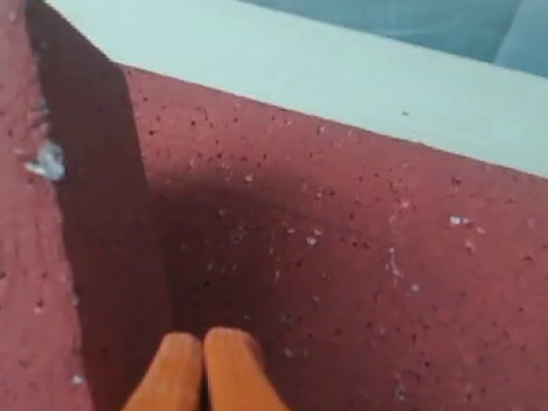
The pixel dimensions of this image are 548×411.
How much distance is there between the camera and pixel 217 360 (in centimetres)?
10.3

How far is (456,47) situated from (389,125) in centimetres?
7.0

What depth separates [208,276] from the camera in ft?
0.62

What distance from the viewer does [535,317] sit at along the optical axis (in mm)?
186

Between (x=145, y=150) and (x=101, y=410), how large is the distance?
4.42 inches

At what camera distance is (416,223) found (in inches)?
7.81

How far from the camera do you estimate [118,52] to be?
0.29m

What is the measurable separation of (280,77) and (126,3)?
84mm

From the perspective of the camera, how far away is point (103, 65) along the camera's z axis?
15.5 centimetres

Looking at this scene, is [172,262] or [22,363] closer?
[22,363]

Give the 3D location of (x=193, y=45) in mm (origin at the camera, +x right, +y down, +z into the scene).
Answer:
(-35, -70, 288)

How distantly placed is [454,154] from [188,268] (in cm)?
8.8

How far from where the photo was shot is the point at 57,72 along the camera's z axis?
130 mm

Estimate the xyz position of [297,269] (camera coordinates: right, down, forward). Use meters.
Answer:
(0.007, 0.018, 0.191)

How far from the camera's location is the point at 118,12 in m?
0.30

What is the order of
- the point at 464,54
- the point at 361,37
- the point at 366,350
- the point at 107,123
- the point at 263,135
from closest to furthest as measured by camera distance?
the point at 107,123 → the point at 366,350 → the point at 263,135 → the point at 361,37 → the point at 464,54

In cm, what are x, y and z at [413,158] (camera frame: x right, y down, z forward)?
(4.2, -1.4, 20.9)

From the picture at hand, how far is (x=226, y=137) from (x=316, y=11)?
0.433ft

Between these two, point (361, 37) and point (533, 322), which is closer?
point (533, 322)

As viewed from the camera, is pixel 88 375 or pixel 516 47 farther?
pixel 516 47

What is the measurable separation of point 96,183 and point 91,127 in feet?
0.04

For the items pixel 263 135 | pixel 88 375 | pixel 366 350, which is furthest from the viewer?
pixel 263 135

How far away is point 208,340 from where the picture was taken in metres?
0.11
